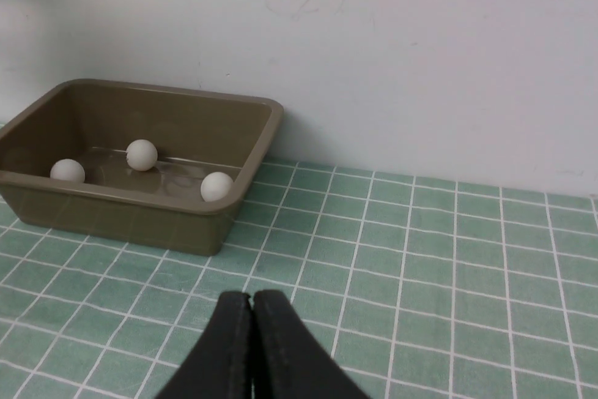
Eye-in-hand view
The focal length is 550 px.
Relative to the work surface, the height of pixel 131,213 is 5.7 centimetres.
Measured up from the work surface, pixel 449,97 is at 11.0 centimetres.
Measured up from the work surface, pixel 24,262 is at 0.0 centimetres.
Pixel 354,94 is 10.3 centimetres above the work surface.
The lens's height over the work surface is 40.3 centimetres.
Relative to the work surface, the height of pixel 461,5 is 21.3 centimetres.
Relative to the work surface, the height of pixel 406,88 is 11.7 centimetres.
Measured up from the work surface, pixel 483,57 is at 16.0 centimetres.
